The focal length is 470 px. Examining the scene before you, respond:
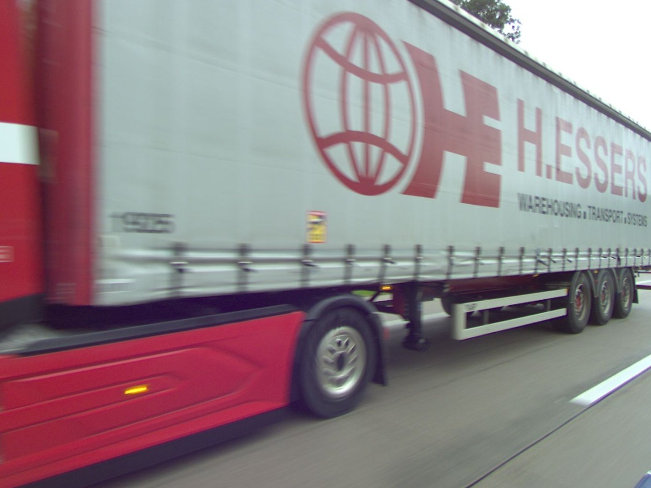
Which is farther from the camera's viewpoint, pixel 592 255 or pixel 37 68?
pixel 592 255

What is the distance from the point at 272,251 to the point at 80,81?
64.6 inches

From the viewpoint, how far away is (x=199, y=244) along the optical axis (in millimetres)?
3034

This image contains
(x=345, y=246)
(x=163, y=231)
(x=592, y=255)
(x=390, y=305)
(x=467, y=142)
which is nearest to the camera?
(x=163, y=231)

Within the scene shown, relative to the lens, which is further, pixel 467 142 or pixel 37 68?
pixel 467 142

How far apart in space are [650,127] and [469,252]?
806cm

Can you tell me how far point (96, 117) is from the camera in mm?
2542

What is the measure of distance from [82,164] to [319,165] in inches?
72.0

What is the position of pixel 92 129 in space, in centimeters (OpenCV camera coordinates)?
(-131, -62, 253)

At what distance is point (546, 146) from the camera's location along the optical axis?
6960 mm

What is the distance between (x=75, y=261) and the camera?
8.17 ft

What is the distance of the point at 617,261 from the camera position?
9.23m

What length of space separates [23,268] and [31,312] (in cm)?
149

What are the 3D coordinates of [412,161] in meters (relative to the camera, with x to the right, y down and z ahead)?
(0.83, -0.77, 4.64)

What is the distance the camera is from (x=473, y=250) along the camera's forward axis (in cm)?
545

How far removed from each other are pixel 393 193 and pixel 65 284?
2928 millimetres

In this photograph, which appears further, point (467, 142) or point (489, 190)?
point (489, 190)

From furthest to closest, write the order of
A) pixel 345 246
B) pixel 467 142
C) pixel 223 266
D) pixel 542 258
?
pixel 542 258, pixel 467 142, pixel 345 246, pixel 223 266

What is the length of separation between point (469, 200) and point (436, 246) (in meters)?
0.93

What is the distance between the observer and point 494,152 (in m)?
5.85

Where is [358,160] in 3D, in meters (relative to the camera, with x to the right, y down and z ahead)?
(0.28, -0.70, 4.09)

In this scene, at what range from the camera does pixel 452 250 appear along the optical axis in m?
5.12

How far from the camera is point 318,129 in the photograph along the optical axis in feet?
12.3
